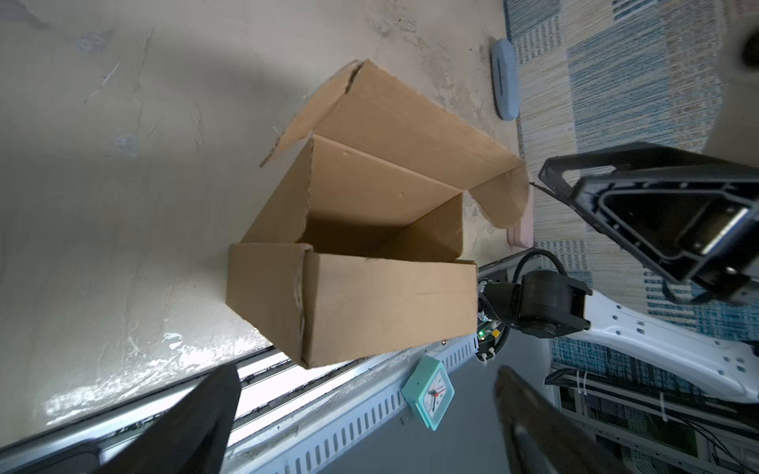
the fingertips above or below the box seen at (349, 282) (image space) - Below.
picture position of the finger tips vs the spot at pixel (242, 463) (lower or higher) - Higher.
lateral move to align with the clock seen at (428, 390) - 86mm to the right.
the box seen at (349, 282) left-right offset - 6mm to the left.
